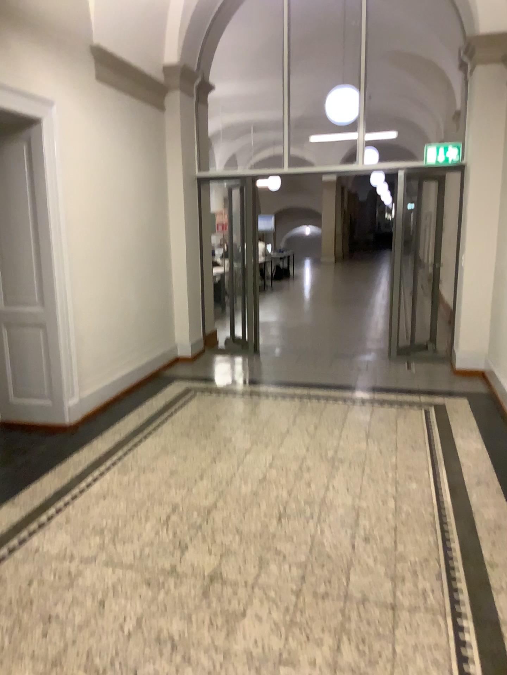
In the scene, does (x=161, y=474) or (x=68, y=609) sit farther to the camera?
(x=161, y=474)

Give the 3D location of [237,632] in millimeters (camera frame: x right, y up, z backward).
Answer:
(-57, -1161, -2143)

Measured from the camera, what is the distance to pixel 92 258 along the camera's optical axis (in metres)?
4.76

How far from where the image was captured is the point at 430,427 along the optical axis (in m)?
4.17

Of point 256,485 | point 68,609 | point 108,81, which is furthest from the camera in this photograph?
point 108,81

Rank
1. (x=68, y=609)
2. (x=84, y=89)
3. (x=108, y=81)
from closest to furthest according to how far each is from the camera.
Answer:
(x=68, y=609), (x=84, y=89), (x=108, y=81)

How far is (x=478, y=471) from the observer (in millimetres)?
3459

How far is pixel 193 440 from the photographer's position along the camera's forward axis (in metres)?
3.99

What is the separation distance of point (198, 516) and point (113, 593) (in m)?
0.69

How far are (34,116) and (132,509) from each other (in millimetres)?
2802

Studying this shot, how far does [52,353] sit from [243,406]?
1.57 metres

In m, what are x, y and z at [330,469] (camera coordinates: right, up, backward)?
(0.49, -0.88, -3.51)

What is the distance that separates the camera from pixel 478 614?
223 cm

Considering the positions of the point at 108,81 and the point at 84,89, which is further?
the point at 108,81

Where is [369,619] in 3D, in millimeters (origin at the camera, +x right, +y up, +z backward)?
(460, -1138, -2195)

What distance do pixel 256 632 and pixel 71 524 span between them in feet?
4.04

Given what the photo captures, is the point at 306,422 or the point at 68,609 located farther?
the point at 306,422

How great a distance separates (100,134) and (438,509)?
3.95 meters

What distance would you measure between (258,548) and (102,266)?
3.08 m

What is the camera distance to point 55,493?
3242 millimetres

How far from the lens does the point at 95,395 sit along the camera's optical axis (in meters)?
4.77

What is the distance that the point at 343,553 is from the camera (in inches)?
104

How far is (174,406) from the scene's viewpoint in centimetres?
472
